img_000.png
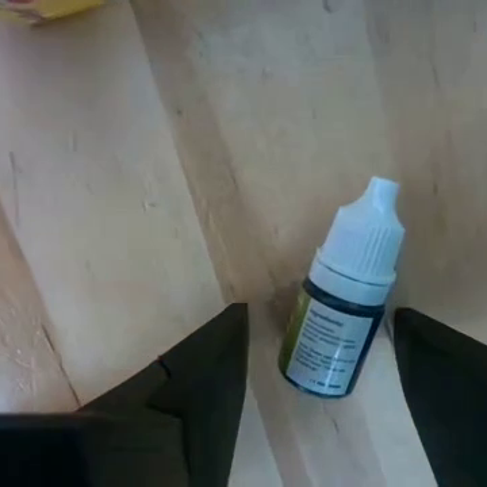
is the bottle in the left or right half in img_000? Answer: right
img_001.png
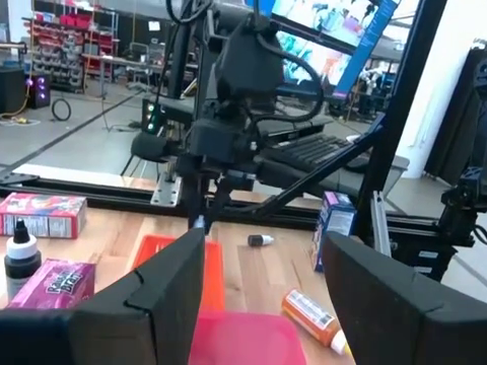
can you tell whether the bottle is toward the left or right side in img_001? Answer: left
